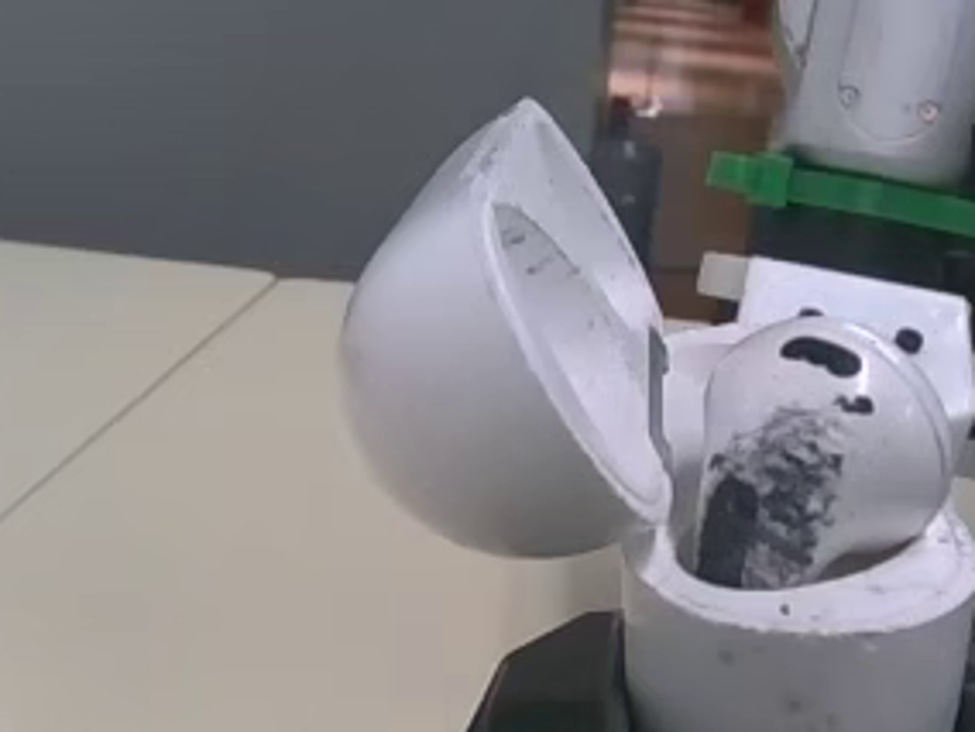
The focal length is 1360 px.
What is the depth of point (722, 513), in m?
0.074
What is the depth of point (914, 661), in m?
0.071
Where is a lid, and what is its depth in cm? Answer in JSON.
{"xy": [506, 321], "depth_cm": 6.6}
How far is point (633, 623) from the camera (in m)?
0.076
